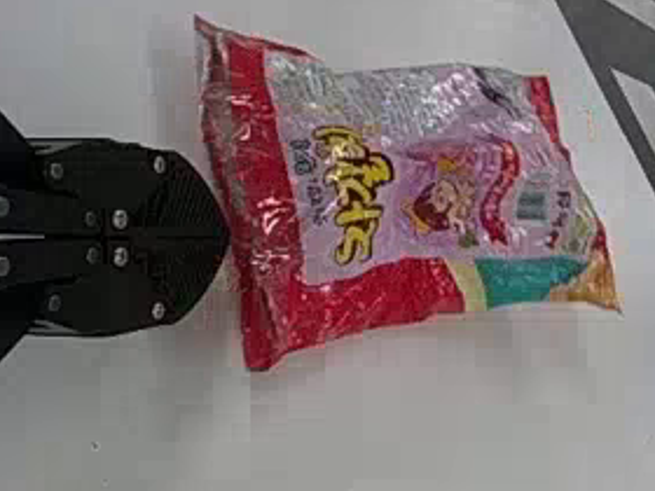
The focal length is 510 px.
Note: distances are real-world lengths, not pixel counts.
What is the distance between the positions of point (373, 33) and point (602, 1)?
4036 millimetres

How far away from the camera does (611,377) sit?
34.5cm

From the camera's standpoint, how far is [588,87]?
552 mm

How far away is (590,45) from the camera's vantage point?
2.94m

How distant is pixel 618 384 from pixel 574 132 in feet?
0.84

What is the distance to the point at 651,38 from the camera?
12.494 feet

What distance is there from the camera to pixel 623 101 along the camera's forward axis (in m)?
2.80

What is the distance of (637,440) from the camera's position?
33.0 centimetres

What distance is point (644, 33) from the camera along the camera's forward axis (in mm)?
3734

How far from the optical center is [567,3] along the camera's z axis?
9.961 feet

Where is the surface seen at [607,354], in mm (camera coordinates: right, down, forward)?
(205, 80, 355)

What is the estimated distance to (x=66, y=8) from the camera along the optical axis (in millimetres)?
277

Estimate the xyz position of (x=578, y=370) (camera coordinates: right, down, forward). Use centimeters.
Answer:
(17.3, 8.6, 33.5)

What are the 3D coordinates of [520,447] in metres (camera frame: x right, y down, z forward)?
(0.115, 0.120, 0.293)
